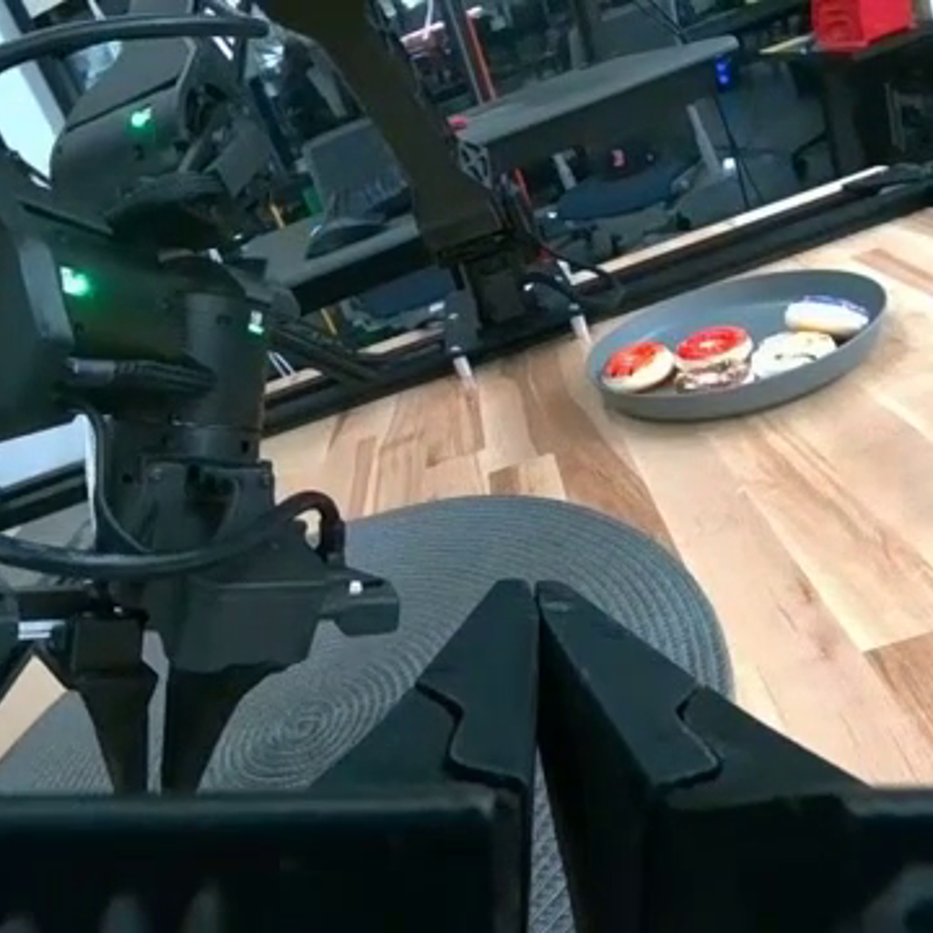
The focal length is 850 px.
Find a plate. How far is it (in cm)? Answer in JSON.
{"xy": [742, 301], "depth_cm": 63.2}
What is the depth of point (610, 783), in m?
0.07
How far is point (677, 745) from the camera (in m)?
0.06
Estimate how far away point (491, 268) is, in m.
0.72
